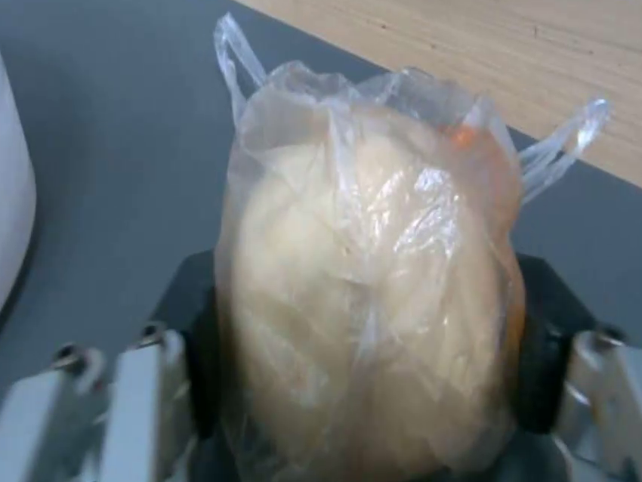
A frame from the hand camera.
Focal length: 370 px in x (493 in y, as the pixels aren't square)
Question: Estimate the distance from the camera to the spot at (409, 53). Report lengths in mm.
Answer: 229 mm

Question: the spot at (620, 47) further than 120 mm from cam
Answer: yep

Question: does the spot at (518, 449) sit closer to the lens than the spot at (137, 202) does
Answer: yep

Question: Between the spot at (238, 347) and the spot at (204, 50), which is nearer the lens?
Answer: the spot at (238, 347)

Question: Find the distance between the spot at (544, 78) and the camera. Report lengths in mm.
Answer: 217 mm

